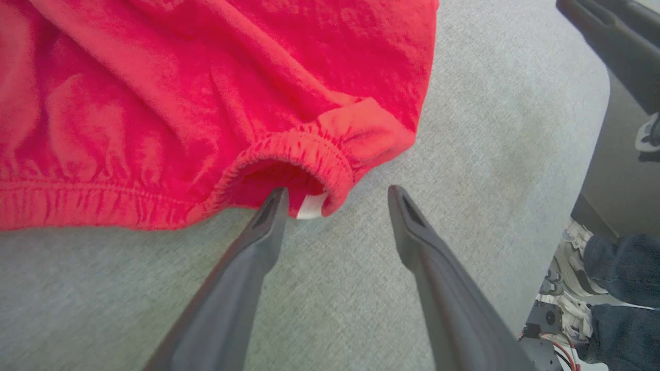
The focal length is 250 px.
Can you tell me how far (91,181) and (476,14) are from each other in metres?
0.329

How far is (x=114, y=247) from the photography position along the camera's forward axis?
0.349 ft

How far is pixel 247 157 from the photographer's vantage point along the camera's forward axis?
0.102 metres

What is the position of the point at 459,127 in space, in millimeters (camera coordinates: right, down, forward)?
(103, -38, 198)

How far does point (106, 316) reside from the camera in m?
0.100

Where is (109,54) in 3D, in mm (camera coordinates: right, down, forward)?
(-98, -54, 108)

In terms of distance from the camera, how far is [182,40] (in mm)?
125

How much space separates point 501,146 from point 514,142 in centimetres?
1.9

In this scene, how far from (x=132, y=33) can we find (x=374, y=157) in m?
0.131

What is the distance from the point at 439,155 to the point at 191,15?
17.4cm

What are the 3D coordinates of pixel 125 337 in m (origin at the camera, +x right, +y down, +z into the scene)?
(-0.085, 0.069, 0.100)

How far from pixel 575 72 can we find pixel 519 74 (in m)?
0.129

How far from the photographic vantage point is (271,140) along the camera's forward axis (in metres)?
0.103

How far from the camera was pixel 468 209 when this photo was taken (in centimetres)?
18.4

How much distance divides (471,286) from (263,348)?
10.2cm

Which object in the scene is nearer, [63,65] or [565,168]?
[63,65]

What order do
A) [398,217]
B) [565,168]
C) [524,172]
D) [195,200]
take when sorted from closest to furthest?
1. [398,217]
2. [195,200]
3. [524,172]
4. [565,168]

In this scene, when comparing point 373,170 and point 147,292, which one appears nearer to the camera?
point 147,292

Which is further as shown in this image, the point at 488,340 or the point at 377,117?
the point at 377,117

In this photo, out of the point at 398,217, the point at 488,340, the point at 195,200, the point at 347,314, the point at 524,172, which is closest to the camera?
the point at 488,340

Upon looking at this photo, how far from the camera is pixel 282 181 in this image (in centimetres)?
12.2

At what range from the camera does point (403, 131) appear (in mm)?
147

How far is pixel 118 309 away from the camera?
10.2 centimetres
